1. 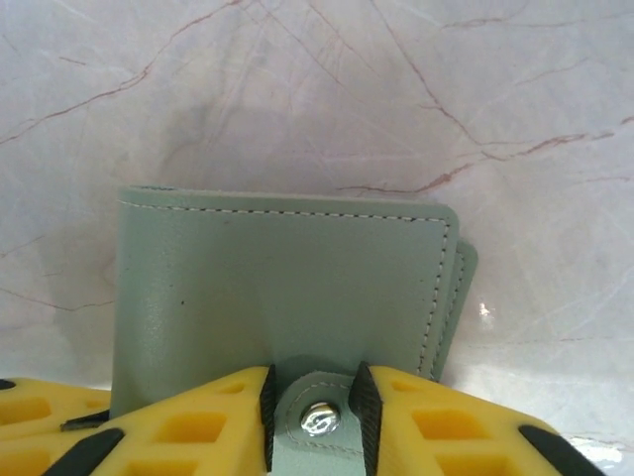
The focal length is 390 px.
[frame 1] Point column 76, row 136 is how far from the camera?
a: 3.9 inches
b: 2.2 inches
a

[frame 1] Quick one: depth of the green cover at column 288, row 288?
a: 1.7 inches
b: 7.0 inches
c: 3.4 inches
c

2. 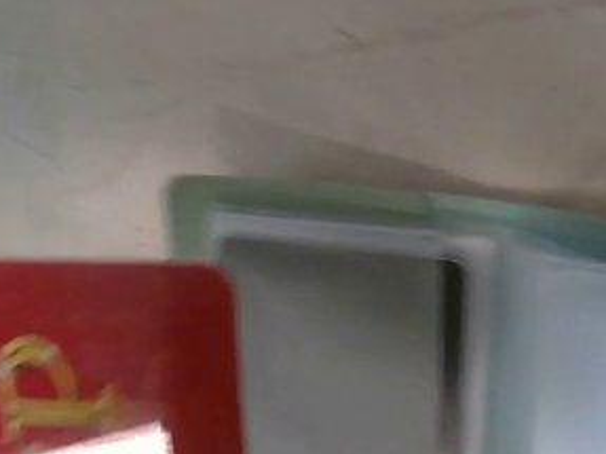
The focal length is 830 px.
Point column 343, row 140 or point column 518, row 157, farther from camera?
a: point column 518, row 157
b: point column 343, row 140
b

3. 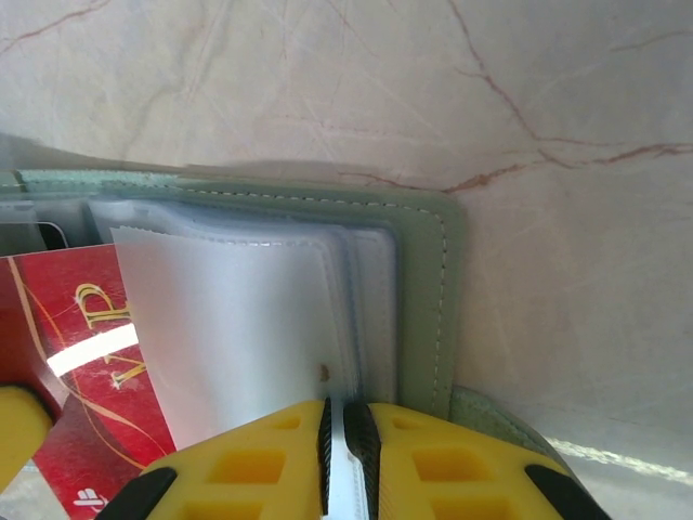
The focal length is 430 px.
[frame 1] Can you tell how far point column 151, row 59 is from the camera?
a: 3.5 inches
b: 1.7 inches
a

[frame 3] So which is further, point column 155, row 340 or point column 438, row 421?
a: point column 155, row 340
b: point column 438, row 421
a

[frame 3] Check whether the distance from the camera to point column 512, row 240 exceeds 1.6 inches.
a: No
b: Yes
b

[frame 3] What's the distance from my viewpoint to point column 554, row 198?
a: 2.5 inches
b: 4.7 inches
a

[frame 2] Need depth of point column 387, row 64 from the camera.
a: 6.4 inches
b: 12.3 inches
a

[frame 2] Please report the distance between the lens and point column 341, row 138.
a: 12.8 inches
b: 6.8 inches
b

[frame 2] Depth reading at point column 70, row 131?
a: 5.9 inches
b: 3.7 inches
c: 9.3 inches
c

